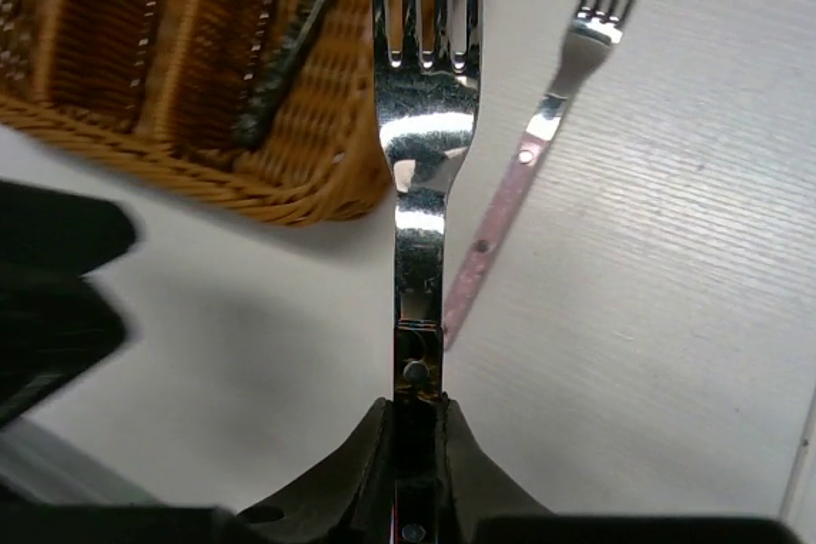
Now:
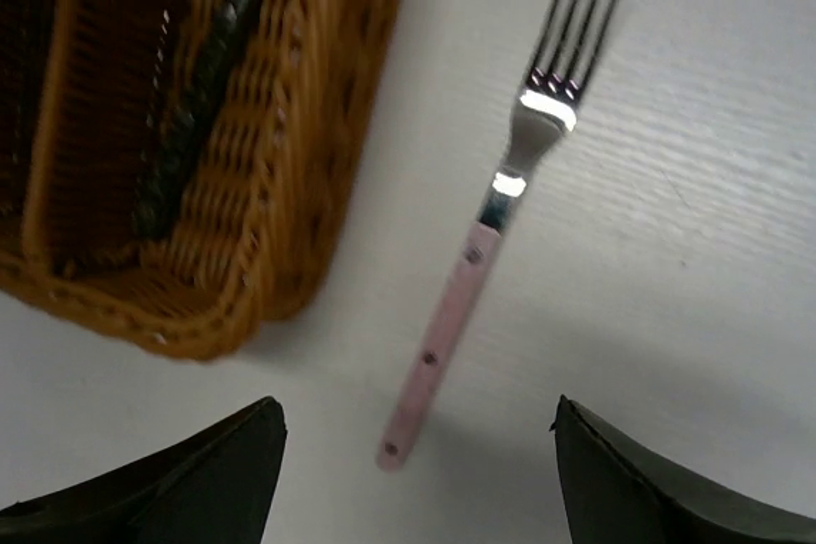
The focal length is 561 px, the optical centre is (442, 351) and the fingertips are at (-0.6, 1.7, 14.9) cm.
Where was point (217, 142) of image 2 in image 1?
[310, 69]
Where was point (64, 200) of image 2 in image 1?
[189, 97]
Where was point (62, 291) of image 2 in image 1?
[180, 169]
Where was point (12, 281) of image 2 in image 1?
[135, 161]
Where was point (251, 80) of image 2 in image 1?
[344, 17]
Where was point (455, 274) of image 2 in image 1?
[508, 175]
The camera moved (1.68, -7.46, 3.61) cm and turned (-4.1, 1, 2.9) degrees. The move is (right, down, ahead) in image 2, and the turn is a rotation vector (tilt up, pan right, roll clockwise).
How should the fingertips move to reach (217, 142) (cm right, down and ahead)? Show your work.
Same point in image 1: (310, 69)
Lens distortion: small
With the camera's turn undone = (310, 69) rotated by (4.1, -1, -2.9) degrees = (278, 23)
Disparity in y = 23 − 142 = -119 px
Pixels from centre = 23 − 351 = -328 px
Depth = (focal length × move down − pixels from centre × move ahead) ÷ disparity = (561 × (-7.46) − (-328) × 3.61) ÷ (-119) = (-4185.06 − (-1184.08)) ÷ (-119) = -3000.98 ÷ (-119) = 25.2 cm
Right of the camera ≈ -10.3 cm
Down from the camera ≈ -9.5 cm
From the fingertips = (right, down, depth) − fingertips = (-10.3, -9.5, 25.2) − (-0.6, 1.7, 14.9) = (-9.7, -11.2, 10.3) cm
If I closed now, would that point be between the fingertips? no
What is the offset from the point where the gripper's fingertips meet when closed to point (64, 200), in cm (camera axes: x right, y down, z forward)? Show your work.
Same point in image 1: (189, 97)
Lens distortion: small
With the camera's turn undone = (189, 97) rotated by (4.1, -1, -2.9) degrees = (154, 59)
Disparity in y = 59 − 200 = -141 px
Pixels from centre = 59 − 351 = -292 px
Depth = (focal length × move down − pixels from centre × move ahead) ÷ disparity = (561 × (-7.46) − (-292) × 3.61) ÷ (-141) = (-4185.06 − (-1054.12)) ÷ (-141) = -3130.94 ÷ (-141) = 22.2 cm
Right of the camera ≈ -15.2 cm
Down from the camera ≈ -6.1 cm
From the fingertips = (right, down, depth) − fingertips = (-15.2, -6.1, 22.2) − (-0.6, 1.7, 14.9) = (-14.6, -7.8, 7.3) cm
If I closed now, would that point be between the fingertips? no
